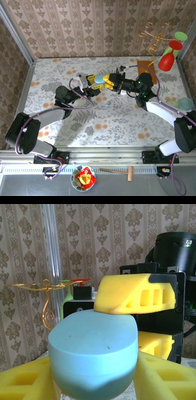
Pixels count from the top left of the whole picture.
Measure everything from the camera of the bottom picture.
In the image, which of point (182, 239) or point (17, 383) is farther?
point (182, 239)

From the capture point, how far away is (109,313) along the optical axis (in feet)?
0.30

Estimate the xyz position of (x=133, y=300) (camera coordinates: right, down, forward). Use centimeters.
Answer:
(2.1, -0.1, 9.4)

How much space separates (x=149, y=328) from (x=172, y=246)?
0.12m

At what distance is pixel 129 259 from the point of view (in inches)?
27.18

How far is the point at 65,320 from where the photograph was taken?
0.08m

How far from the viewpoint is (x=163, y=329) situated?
0.457ft

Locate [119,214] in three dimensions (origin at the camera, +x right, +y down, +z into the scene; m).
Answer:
(0.092, -0.371, 0.671)

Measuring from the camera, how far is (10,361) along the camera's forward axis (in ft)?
1.94

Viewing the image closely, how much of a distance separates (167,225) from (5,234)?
611mm

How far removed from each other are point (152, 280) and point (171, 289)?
2.5 centimetres

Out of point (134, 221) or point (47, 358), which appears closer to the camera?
point (47, 358)

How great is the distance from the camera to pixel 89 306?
18.0 cm

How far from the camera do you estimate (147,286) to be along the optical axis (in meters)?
0.10

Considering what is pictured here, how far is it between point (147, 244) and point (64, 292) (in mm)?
460

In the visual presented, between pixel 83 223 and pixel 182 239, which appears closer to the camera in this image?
pixel 182 239

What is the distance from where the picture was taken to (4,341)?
0.57m

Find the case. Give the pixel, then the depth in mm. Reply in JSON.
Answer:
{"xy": [93, 347], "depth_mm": 58}
